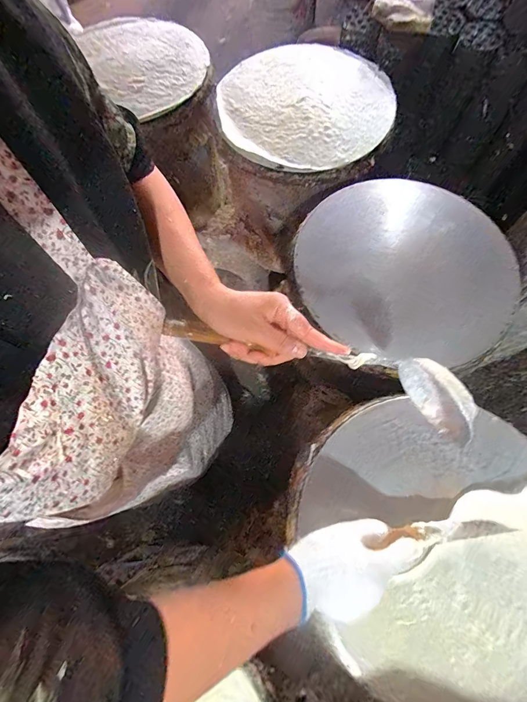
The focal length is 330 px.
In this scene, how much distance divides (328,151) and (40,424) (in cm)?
72.3

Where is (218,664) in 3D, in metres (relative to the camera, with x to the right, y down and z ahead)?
(-0.038, 0.262, 0.275)

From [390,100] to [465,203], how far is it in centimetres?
32.4

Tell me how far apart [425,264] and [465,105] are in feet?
2.017

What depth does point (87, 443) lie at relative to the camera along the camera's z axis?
252 millimetres

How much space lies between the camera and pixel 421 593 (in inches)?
16.66

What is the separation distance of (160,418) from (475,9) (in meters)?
1.237

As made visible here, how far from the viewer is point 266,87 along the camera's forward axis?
755mm

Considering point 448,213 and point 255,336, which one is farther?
point 448,213

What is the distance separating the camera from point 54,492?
22.6cm

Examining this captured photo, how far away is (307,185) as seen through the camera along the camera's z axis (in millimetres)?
706

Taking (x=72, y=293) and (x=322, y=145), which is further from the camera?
(x=322, y=145)

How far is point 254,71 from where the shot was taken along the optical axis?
78.4cm

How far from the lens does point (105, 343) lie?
0.271 metres

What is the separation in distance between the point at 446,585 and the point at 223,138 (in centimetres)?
88.1

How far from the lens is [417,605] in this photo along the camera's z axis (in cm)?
42.0

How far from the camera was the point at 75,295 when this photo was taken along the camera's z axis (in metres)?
0.243

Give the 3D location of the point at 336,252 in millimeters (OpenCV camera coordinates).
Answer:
(136, -183, 609)

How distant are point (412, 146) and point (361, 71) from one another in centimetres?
32.1

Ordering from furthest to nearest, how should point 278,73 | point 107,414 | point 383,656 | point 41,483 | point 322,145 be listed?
point 278,73 > point 322,145 > point 383,656 > point 107,414 > point 41,483

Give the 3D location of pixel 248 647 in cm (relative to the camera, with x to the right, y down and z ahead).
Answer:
(-1.3, 25.8, 28.6)

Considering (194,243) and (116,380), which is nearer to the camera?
(116,380)

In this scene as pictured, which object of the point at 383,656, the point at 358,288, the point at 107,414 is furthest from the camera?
the point at 358,288
